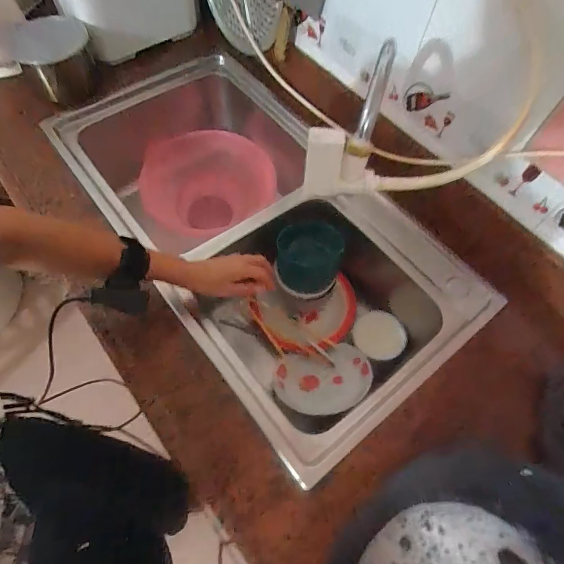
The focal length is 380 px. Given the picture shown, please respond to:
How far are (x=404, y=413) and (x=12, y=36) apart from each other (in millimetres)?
1015

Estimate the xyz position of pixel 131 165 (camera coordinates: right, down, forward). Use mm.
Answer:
(-432, -334, 1083)

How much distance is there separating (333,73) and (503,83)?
340mm

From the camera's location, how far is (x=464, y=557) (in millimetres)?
431

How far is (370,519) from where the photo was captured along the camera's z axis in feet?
1.469

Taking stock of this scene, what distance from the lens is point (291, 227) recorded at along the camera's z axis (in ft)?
2.212

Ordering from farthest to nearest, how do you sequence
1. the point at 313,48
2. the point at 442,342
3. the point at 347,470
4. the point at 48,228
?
the point at 313,48
the point at 442,342
the point at 347,470
the point at 48,228

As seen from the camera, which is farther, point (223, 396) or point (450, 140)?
point (450, 140)

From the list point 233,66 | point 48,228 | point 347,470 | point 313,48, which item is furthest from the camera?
point 233,66

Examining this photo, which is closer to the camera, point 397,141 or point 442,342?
point 442,342

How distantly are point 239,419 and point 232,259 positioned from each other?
0.234m

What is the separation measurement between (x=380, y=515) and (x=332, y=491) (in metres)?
0.062

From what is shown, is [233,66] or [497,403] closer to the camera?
[497,403]

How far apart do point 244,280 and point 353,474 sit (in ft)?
0.996

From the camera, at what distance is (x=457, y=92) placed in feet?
1.873

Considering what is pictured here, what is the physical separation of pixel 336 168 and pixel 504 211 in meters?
0.340

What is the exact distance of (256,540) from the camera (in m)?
0.442

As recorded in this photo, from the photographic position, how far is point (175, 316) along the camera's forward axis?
560 mm

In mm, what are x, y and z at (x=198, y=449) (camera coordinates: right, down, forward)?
(-110, 220, 493)

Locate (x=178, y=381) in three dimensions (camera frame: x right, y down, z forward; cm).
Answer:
(-14.9, 14.2, 53.8)

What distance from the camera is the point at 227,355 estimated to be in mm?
566

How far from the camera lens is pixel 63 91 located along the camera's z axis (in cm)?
82.6

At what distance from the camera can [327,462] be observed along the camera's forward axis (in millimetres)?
487
